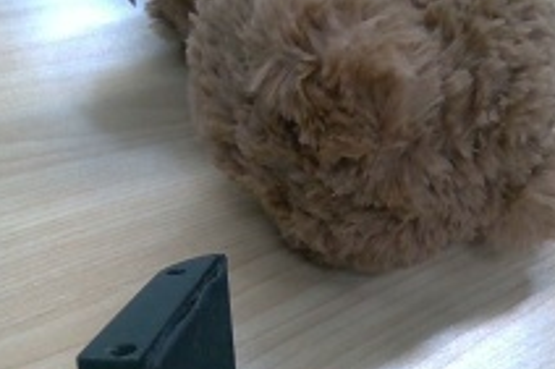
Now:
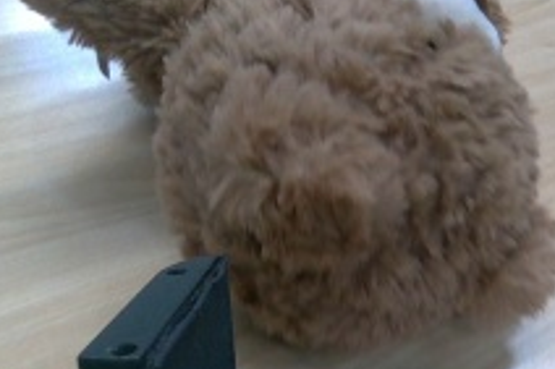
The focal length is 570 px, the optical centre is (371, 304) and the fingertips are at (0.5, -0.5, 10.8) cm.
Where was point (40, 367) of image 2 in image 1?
[68, 275]
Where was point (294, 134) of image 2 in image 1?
[337, 16]
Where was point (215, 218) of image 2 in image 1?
[253, 109]
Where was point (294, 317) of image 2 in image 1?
[325, 220]
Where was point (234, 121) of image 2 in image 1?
out of view
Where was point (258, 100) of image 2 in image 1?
out of view
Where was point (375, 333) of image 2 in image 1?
[402, 242]
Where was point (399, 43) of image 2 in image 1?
out of view
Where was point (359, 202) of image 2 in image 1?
[400, 82]
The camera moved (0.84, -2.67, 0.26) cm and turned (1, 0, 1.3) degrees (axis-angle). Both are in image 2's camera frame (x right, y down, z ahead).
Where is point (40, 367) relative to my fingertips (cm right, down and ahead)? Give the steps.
Match in image 1: (68, 275)
Lens distortion: small
Without the rotation = (68, 275) rotated by (-1, 0, -1.3) degrees = (68, 292)
Parallax in y = 292 - 367 = -75 px
Pixels from centre = 292 - 304 = -12 px
Depth = (focal length * move down - pixels from centre * move ahead) / parallax = (570 * (-2.67) - (-12) * 0.26) / (-75) = (-1521.9 - (-3.12)) / (-75) = -1518.78 / (-75) = 20.3 cm
Right of the camera = (x - centre x) * depth / focal length = (40 - 371) * 20.3 / 570 = -11.8 cm
Down from the camera = (y - centre y) * depth / focal length = (367 - 304) * 20.3 / 570 = 2.2 cm
From the fingertips = (right, down, depth) - fingertips = (-11.8, 2.2, 20.3) - (0.5, -0.5, 10.8) = (-12.3, 2.7, 9.5) cm
Between the fingers? no
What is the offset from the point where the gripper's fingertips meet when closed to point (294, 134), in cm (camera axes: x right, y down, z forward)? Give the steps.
Match in image 1: (337, 16)
Lens distortion: small
Without the rotation = (337, 16) rotated by (-1, 0, -1.3) degrees = (331, 29)
Parallax in y = 29 - 134 = -105 px
Pixels from centre = 29 - 304 = -275 px
Depth = (focal length * move down - pixels from centre * move ahead) / parallax = (570 * (-2.67) - (-275) * 0.26) / (-105) = (-1521.9 - (-71.5)) / (-105) = -1450.4 / (-105) = 13.8 cm
Right of the camera = (x - centre x) * depth / focal length = (294 - 371) * 13.8 / 570 = -1.9 cm
Down from the camera = (y - centre y) * depth / focal length = (134 - 304) * 13.8 / 570 = -4.1 cm
From the fingertips = (right, down, depth) - fingertips = (-1.9, -4.1, 13.8) - (0.5, -0.5, 10.8) = (-2.4, -3.6, 3.0) cm
Between the fingers? no
